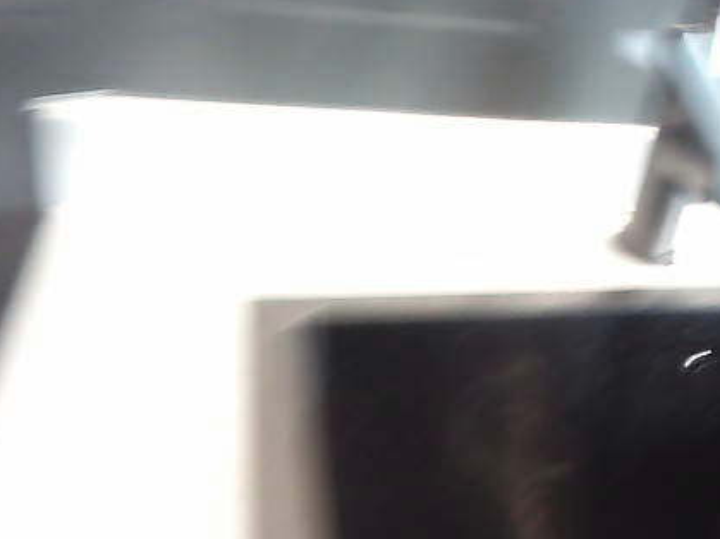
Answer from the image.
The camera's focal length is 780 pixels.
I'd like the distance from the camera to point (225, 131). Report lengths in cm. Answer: approximately 48.0 cm
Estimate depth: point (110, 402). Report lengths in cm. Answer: approximately 30.8 cm
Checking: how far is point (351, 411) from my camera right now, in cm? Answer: approximately 38.2 cm
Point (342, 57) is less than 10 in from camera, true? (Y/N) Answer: N
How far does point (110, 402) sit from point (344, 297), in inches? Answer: approximately 4.9 in
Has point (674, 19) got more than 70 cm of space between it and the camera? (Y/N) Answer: N
